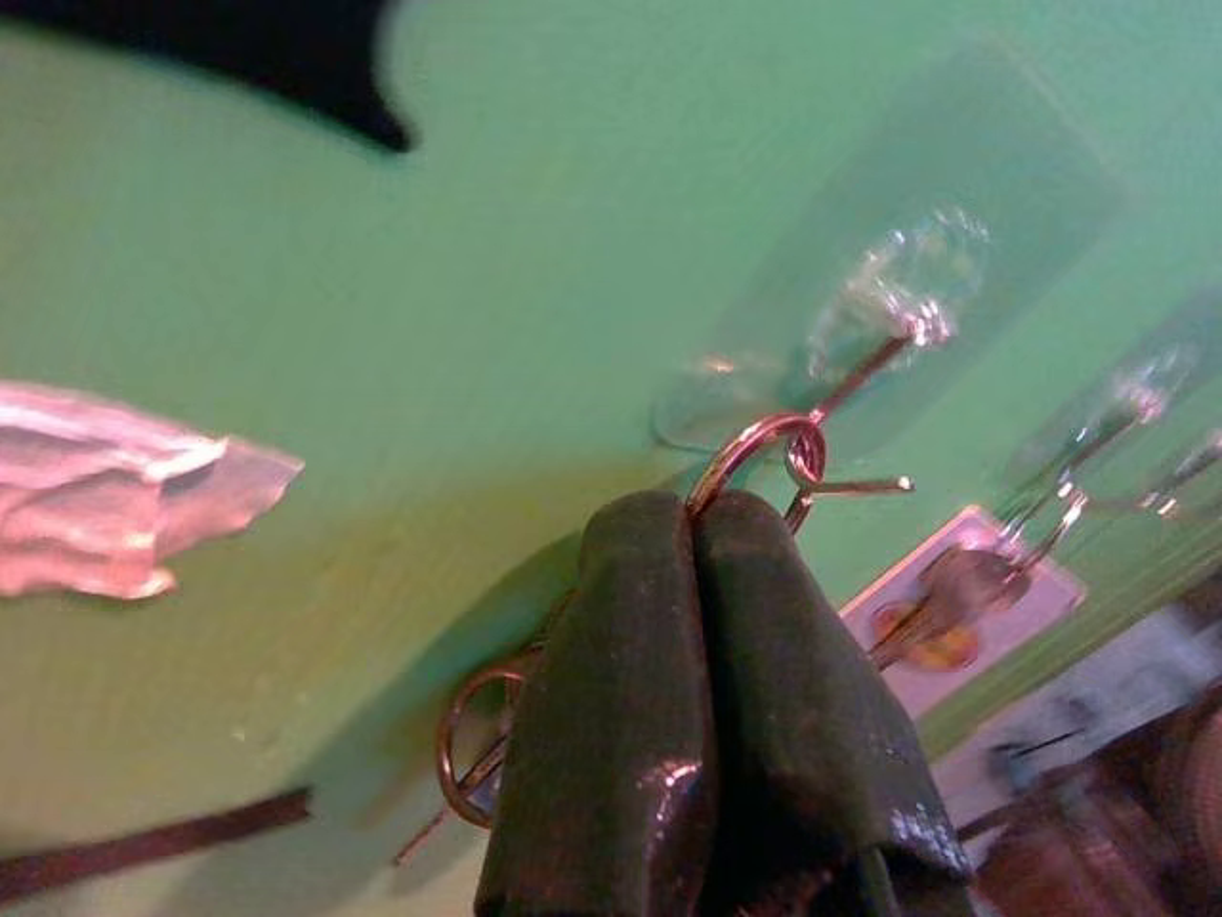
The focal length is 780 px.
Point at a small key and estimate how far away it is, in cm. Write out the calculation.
Pixel: (969, 583)
Endpoints: (926, 569), (954, 625)
Apparent size = sqrt((954 - 926)**2 + (625 - 569)**2) = 63 px
Actual size ~ 1.6 cm
Distance from the camera = focal length * actual size / apparent size = 780 * 1.6 / 63 = 19.8 cm
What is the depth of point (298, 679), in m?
0.109
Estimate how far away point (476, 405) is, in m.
0.089
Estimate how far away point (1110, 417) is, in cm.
18.2
